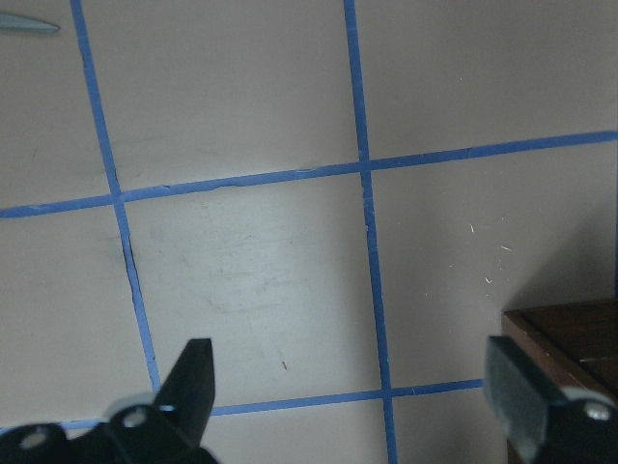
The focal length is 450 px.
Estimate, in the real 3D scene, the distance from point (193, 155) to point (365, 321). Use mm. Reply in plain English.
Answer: I get 232 mm.
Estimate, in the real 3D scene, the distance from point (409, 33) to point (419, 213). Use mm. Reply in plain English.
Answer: The distance is about 160 mm.
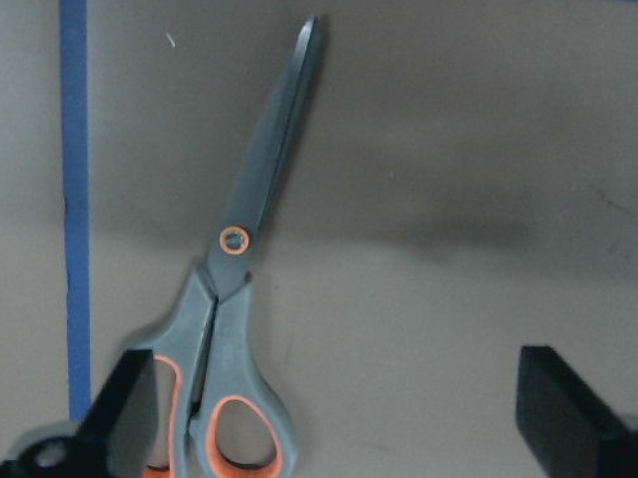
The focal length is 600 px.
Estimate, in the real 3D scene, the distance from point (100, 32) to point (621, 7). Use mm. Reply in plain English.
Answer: I get 169 mm.
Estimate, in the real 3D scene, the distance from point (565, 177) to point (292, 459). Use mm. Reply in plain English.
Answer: The distance is about 145 mm.
